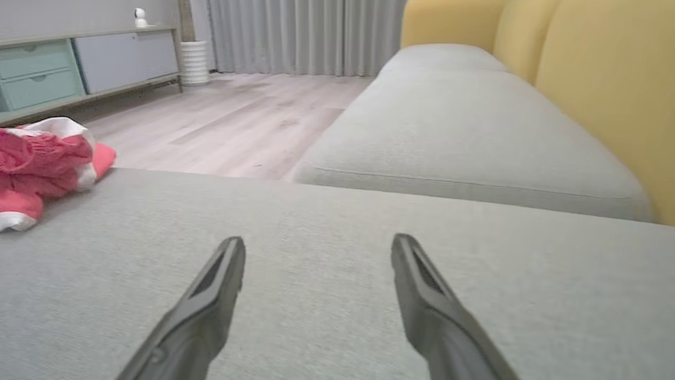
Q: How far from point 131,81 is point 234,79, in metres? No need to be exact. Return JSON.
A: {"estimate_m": 1.24}
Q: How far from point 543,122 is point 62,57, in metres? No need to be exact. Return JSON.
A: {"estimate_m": 2.37}
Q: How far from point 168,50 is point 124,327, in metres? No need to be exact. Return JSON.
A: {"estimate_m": 3.06}
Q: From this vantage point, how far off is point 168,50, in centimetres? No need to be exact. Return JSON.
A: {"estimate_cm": 279}
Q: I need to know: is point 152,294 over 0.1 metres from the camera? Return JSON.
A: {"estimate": true}
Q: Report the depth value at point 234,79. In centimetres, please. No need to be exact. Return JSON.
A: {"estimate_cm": 358}
